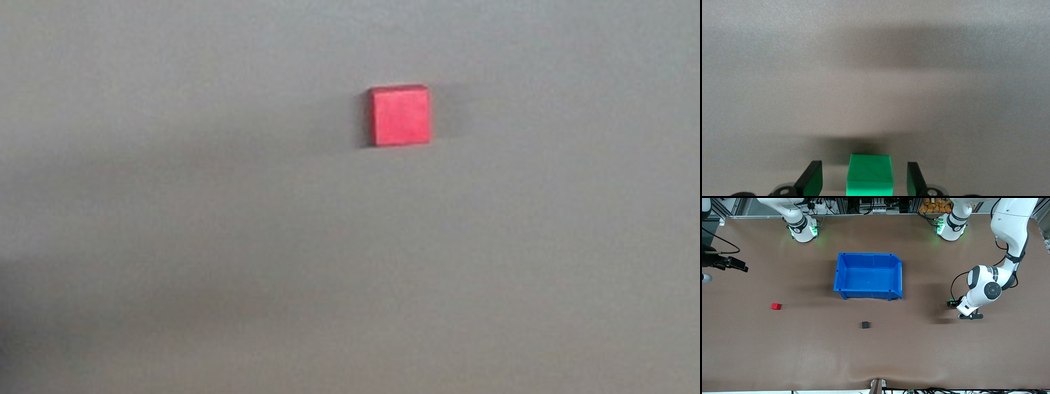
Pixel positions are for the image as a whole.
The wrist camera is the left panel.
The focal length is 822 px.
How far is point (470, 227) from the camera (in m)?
0.577
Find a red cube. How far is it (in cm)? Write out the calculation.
Location: (400, 117)
Opposite edges: (369, 117), (430, 114)
Size in the image = sqrt((430 - 369)^2 + (117 - 114)^2) = 61 px
Physical size ≈ 3.9 cm
Depth = focal length * physical size / size in the image = 822 * 3.9 / 61 = 52.6 cm
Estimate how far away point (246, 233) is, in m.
0.578
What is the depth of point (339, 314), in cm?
59.4
